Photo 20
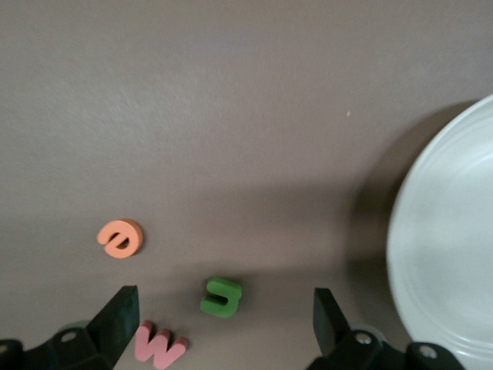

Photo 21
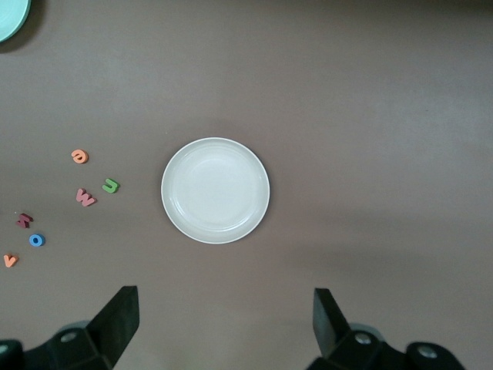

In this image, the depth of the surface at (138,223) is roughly 58 cm.
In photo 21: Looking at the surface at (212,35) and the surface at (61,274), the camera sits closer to the surface at (212,35).
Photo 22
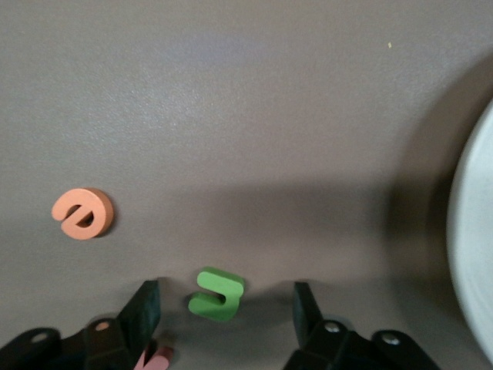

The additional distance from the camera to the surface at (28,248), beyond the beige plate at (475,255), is 2 cm.
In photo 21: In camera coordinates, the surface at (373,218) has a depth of 58 cm.
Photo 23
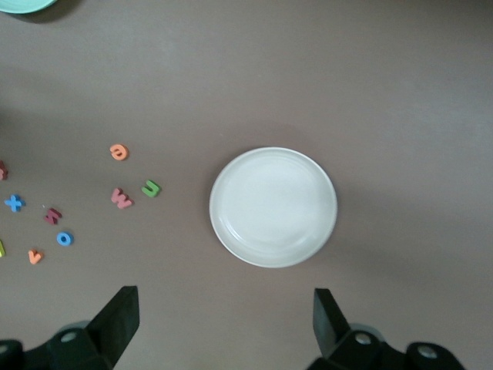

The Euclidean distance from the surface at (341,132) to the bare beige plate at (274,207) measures 16 cm.
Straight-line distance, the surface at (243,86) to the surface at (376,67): 20 cm.
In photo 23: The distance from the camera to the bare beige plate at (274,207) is 49 cm.
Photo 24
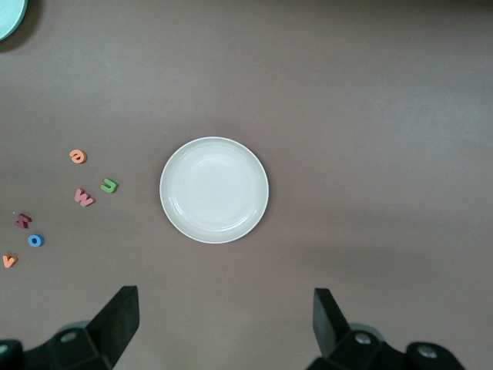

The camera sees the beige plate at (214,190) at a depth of 56 cm.
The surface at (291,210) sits 57 cm from the camera.
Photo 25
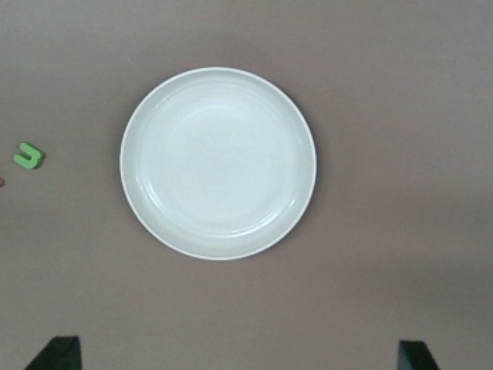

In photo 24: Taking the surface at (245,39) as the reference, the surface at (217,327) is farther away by 10 cm.
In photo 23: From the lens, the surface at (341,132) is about 46 cm away.
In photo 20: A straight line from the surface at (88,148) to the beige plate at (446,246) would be 25 cm long.
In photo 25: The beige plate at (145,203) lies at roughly 57 cm from the camera.
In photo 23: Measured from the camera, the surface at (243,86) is 45 cm away.
